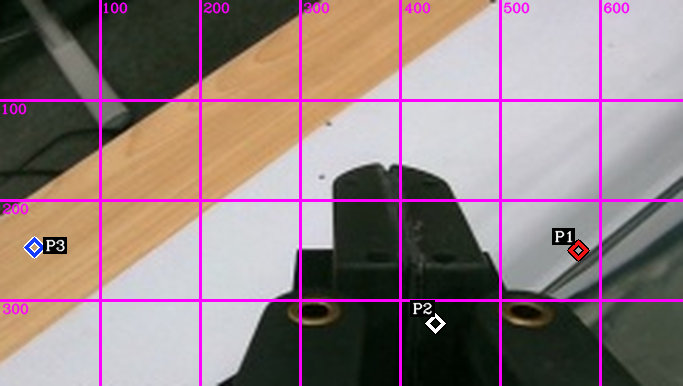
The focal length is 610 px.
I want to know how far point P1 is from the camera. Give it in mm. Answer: 223mm
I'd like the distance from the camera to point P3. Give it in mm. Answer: 302mm
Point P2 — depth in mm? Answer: 85mm
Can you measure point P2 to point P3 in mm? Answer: 274mm
